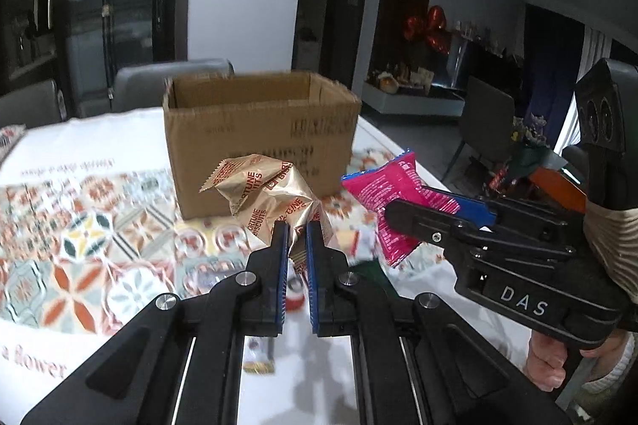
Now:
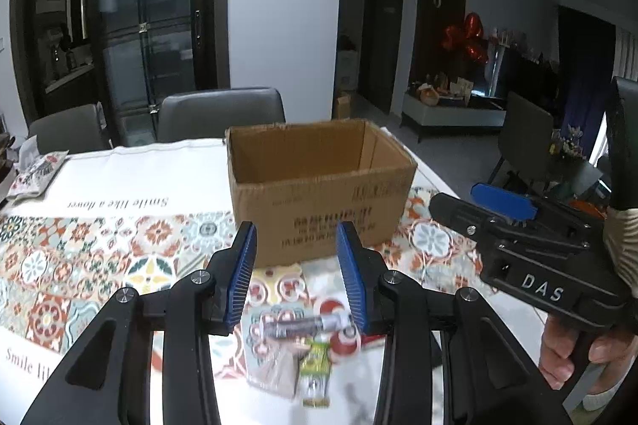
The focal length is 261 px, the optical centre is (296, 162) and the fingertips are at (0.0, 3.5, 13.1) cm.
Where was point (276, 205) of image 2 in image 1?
[209, 134]
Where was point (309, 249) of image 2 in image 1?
[249, 196]
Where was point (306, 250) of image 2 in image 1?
[246, 197]
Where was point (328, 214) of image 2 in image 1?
[266, 150]
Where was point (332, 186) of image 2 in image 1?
[268, 116]
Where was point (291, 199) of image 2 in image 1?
[224, 129]
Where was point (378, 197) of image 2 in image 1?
[320, 136]
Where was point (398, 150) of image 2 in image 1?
[342, 94]
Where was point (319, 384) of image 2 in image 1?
[261, 345]
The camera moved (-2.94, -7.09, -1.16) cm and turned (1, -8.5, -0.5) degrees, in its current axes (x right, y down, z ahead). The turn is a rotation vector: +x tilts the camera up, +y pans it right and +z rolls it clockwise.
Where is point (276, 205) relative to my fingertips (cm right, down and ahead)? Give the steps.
Same point in image 1: (209, 134)
Lens distortion: small
With the camera's turn undone = (209, 134) rotated by (-1, 8.5, 0.5) degrees = (251, 139)
Parallax in y = 139 - 205 = -66 px
Pixels from centre = 139 - 162 = -23 px
Depth = (focal length × move down - pixels from centre × move ahead) / parallax = (261 × (-7.09) - (-23) × (-1.16)) / (-66) = (-1850.49 - 26.68) / (-66) = -1877.17 / (-66) = 28.4 cm
Right of the camera = (x - centre x) × depth / focal length = (276 - 296) × 28.4 / 261 = -2.2 cm
Down from the camera = (y - centre y) × depth / focal length = (205 - 162) × 28.4 / 261 = 4.7 cm
From the fingertips = (right, down, depth) - fingertips = (-2.2, 4.7, 28.4) - (0.0, 3.5, 13.1) = (-2.2, 1.2, 15.3) cm
Between the fingers? no
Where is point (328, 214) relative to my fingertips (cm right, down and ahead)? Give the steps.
Same point in image 1: (266, 150)
Lens distortion: small
With the camera's turn undone = (266, 150) rotated by (-1, 8.5, 0.5) degrees = (305, 155)
Parallax in y = 155 - 214 = -59 px
Pixels from centre = 155 - 162 = -7 px
Depth = (focal length × move down - pixels from centre × move ahead) / parallax = (261 × (-7.09) - (-7) × (-1.16)) / (-59) = (-1850.49 - 8.12) / (-59) = -1858.61 / (-59) = 31.5 cm
Right of the camera ≈ 4.0 cm
Down from the camera ≈ 6.4 cm
From the fingertips = (right, down, depth) - fingertips = (4.0, 6.4, 31.5) - (0.0, 3.5, 13.1) = (4.0, 2.9, 18.4) cm
Between the fingers? no
